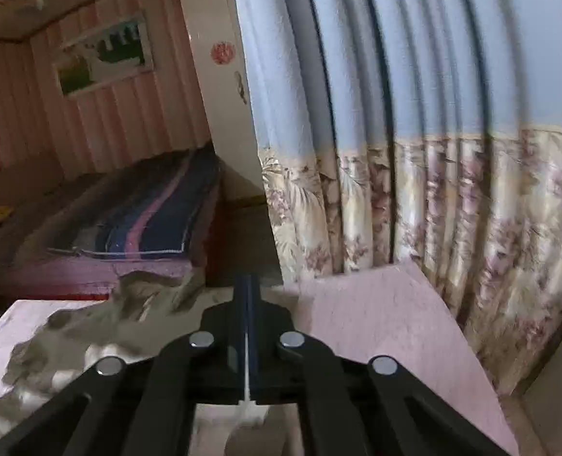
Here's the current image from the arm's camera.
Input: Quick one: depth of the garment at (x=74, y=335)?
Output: 1.3 feet
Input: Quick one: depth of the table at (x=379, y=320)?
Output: 1.4 feet
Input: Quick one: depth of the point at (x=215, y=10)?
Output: 6.5 feet
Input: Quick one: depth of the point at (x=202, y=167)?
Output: 7.4 feet
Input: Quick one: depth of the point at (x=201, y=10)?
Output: 6.5 feet
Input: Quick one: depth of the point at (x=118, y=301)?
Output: 1.6 feet
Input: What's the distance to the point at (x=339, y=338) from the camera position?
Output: 1.4 feet
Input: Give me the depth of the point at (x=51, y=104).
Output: 8.5 feet
